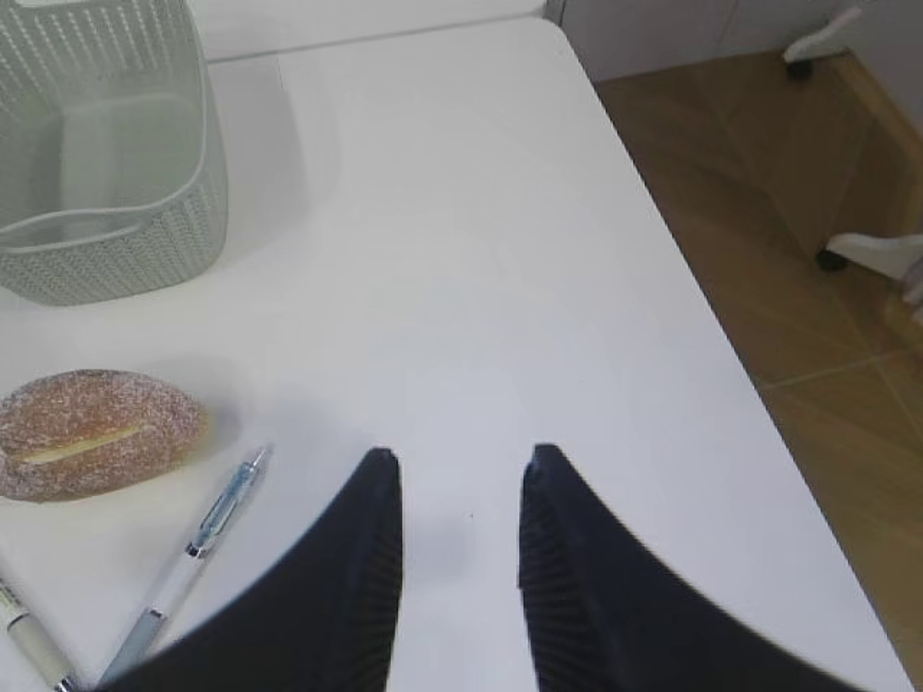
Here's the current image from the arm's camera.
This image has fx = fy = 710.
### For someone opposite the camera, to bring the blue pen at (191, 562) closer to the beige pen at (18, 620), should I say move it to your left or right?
Right

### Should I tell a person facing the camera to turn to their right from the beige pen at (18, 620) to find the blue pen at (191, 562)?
No

